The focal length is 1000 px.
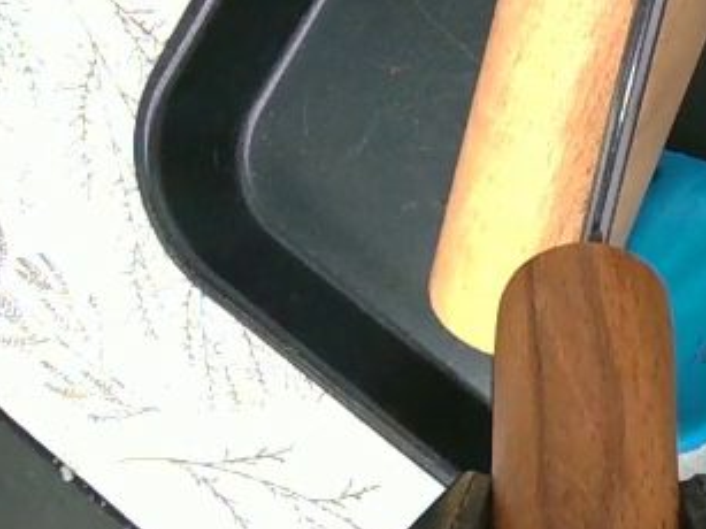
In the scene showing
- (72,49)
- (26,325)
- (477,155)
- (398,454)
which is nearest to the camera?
(477,155)

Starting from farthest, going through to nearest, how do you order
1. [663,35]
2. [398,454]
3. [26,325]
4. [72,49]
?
[26,325] > [72,49] > [398,454] > [663,35]

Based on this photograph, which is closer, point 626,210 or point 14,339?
point 626,210

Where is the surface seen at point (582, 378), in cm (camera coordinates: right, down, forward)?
(3.0, 1.5, 13.0)

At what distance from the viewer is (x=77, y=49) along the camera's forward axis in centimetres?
30.1

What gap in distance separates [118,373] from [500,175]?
0.157 m

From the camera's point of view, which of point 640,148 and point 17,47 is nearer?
point 640,148

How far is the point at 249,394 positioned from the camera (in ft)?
0.971

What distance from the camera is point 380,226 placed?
0.890ft

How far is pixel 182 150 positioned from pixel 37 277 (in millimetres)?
72

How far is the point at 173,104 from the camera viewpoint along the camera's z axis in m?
0.268

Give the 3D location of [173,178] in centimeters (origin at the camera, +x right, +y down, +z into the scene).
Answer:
(-4.4, -2.1, 27.6)

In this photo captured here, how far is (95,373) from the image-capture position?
0.317m

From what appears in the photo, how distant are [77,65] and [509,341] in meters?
0.197

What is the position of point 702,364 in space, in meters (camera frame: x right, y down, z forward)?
(0.075, 0.021, 0.205)

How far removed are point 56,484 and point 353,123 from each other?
15.0cm

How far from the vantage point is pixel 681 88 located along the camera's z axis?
189 mm

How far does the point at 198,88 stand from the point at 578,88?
0.382 ft

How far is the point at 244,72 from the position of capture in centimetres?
27.3

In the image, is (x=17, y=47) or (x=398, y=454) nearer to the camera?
(x=398, y=454)

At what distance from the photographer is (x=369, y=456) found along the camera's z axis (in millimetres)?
283

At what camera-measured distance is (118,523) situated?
322 millimetres

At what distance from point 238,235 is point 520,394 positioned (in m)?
0.160
